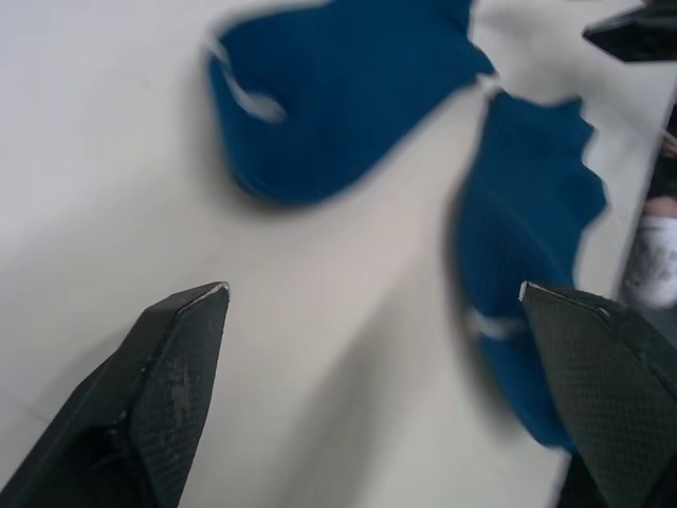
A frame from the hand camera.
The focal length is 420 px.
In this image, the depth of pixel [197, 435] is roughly 7.5 centimetres.
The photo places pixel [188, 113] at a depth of 13.7 centimetres.
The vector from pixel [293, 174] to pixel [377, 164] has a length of 4.2 centimetres.
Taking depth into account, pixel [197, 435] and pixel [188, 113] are 10.3 centimetres apart.
